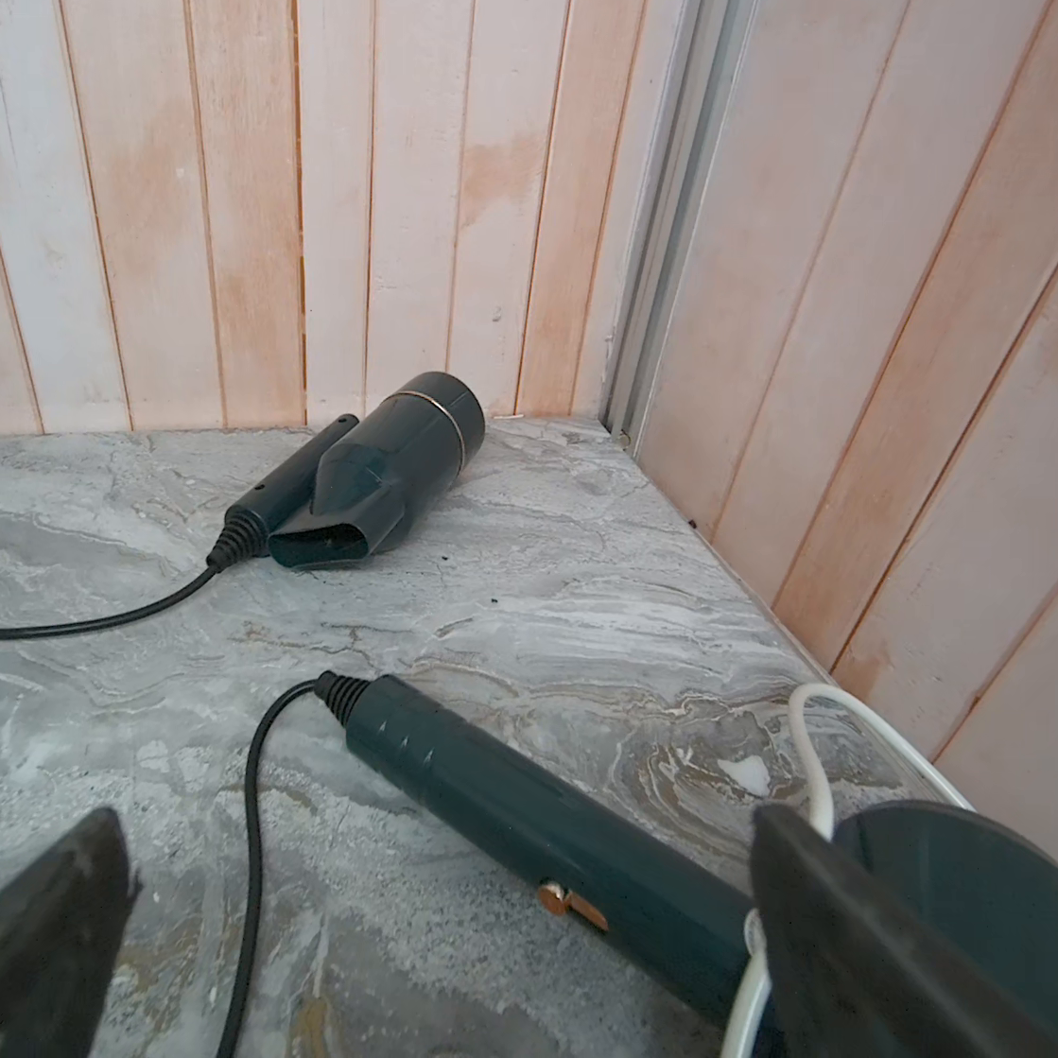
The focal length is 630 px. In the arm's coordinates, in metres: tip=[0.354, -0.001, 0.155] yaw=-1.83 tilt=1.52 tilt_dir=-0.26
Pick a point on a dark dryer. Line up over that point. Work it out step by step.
Dark dryer: pixel (997, 913)
Going straight down, the gripper lands: below the picture
Gap right in the picture ≈ 0.158 m
Gap up in the picture ≈ 0.042 m
Picture right, in the arm's axes = (cos(yaw), sin(yaw)) = (cos(-1.83), sin(-1.83)) = (-0.256, -0.967)
Picture up, in the arm's axes = (-sin(yaw), cos(yaw)) = (0.967, -0.256)
Move = gap right × picture right + gap up × picture up = 0.158 × (-0.256, -0.967) + 0.042 × (0.967, -0.256) = (0.000, -0.164) m
New position = tip + move = (0.354, -0.001) + (0.000, -0.164) = (0.354, -0.165) m
Length of the move = √(0.000² + (-0.164)²) = 0.164 m
Lined up before moving (within 0.02 m)? 0.164 ≥ 0.02, so no
